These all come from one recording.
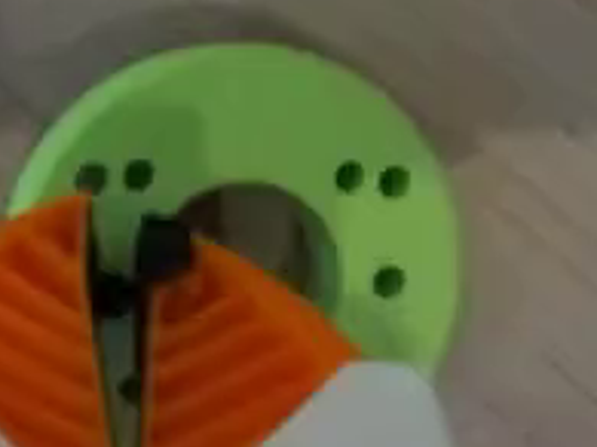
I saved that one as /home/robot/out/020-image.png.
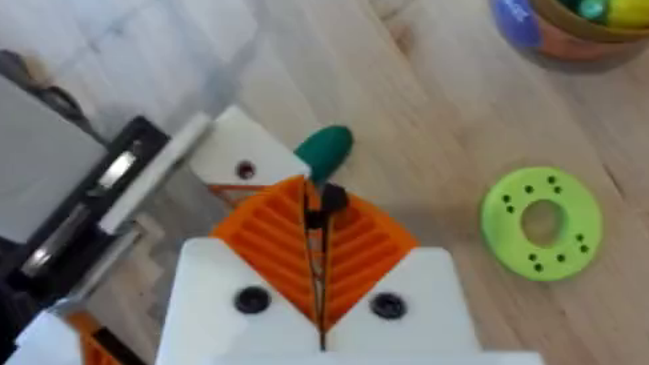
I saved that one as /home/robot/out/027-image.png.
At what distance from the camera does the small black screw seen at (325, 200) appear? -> 182 millimeters
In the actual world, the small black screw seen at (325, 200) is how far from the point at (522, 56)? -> 301 millimeters
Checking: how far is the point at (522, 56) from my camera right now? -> 409 millimeters
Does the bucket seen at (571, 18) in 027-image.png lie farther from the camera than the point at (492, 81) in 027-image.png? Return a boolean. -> false
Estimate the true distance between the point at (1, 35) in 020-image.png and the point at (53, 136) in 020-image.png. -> 33 millimeters
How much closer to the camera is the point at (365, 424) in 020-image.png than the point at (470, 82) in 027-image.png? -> 252 millimeters
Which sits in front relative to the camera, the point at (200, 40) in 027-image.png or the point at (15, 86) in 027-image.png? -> the point at (15, 86) in 027-image.png
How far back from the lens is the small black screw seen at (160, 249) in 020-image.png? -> 182 millimeters
